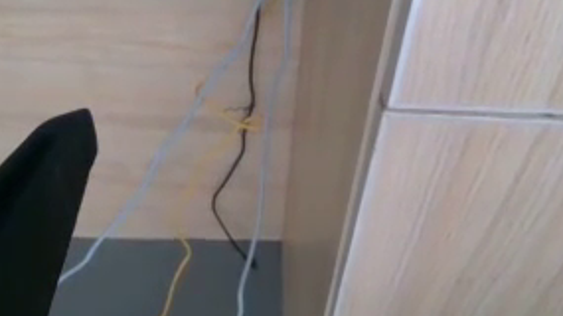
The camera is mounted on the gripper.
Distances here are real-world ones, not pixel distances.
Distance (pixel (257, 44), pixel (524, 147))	55.6 cm
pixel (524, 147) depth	40.4 cm
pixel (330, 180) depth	53.6 cm
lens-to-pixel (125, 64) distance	95.0 cm
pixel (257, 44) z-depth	90.7 cm
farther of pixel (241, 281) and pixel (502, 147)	Pixel (241, 281)
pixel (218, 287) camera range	117.1 cm
